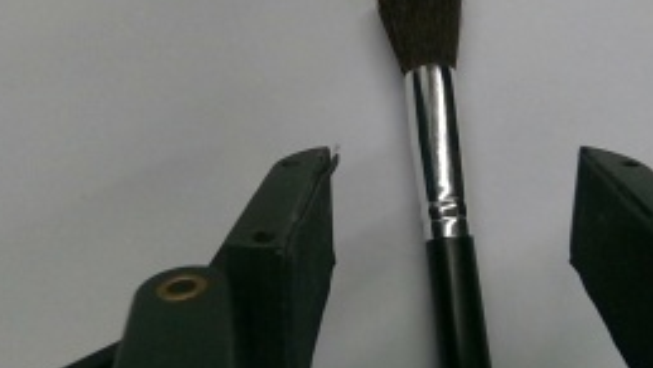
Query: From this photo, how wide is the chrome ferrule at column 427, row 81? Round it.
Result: 1 cm
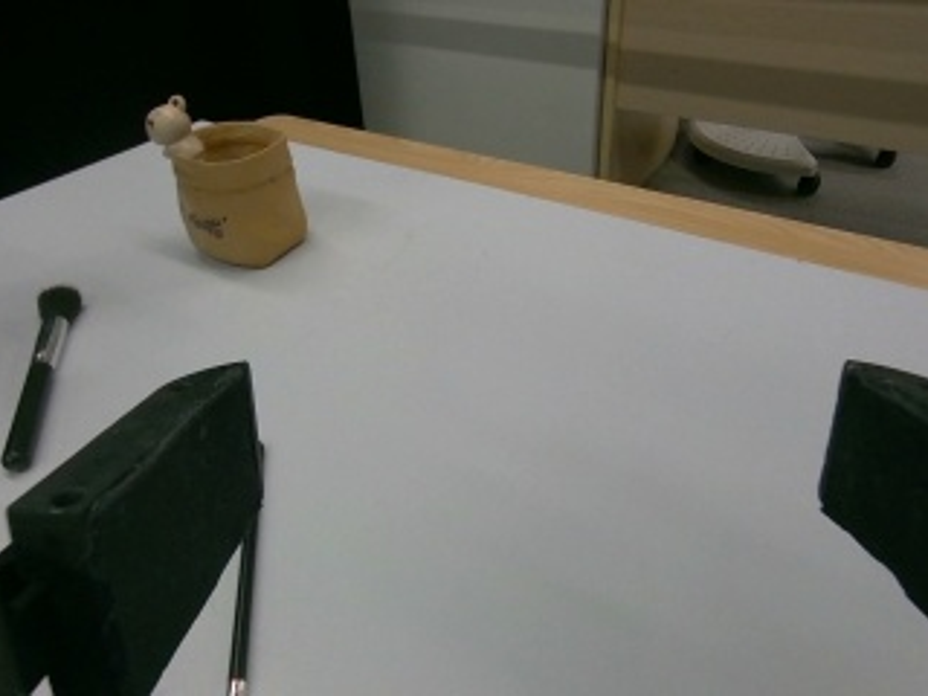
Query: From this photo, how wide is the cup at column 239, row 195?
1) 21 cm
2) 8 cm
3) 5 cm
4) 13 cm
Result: 2)
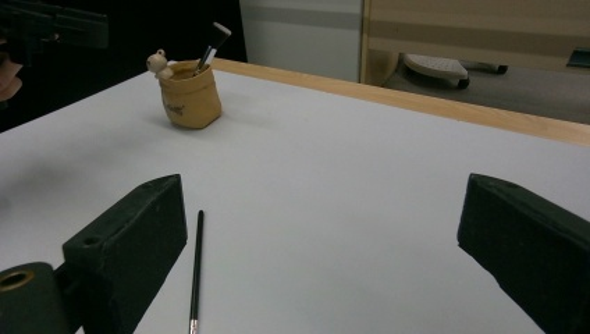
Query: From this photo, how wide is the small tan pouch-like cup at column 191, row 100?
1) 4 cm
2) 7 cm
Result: 2)
